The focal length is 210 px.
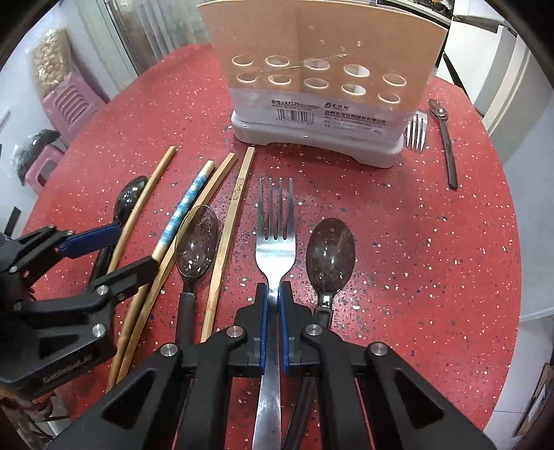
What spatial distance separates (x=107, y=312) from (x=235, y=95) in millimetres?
167

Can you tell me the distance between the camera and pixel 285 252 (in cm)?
13.9

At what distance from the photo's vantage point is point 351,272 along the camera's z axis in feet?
0.409

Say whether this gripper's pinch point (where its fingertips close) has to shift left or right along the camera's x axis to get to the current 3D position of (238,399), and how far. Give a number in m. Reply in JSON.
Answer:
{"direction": "left", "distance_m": 0.022}

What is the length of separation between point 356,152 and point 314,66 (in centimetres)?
7.9

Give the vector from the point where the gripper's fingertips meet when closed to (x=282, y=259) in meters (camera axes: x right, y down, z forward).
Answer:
(0.006, -0.022, 0.008)

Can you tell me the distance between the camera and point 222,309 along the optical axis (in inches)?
5.13

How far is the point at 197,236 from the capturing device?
0.144 metres

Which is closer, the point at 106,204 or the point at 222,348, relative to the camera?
the point at 222,348

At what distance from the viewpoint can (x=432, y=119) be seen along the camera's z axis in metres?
0.186

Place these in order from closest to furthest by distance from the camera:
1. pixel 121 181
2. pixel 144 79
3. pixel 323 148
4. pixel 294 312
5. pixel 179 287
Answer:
pixel 294 312, pixel 179 287, pixel 323 148, pixel 121 181, pixel 144 79

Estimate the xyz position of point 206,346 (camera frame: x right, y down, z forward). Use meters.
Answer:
(-0.023, 0.039, 0.065)

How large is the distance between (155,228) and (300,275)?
12.2cm

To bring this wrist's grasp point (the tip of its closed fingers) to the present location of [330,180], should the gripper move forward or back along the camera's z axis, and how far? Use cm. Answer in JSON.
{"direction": "forward", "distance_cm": 3.0}

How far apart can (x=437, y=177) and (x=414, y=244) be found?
85mm

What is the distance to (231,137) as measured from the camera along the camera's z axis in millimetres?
189

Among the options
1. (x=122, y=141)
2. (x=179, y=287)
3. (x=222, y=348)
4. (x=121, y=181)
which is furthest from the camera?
(x=122, y=141)

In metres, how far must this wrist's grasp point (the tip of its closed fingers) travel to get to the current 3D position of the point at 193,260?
0.058

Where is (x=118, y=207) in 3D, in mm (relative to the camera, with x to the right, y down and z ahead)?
(-143, -27, 160)

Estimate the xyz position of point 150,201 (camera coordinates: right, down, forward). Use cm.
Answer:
(-11.0, -3.2, 16.9)

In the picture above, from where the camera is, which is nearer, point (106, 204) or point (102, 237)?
point (102, 237)

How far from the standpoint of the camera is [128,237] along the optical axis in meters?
0.158

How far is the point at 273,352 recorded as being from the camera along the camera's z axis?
106 mm

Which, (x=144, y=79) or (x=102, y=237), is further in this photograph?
(x=144, y=79)

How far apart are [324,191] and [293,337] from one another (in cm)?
11.5

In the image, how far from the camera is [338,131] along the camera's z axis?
0.144 metres

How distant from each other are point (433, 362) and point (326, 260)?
0.115 metres
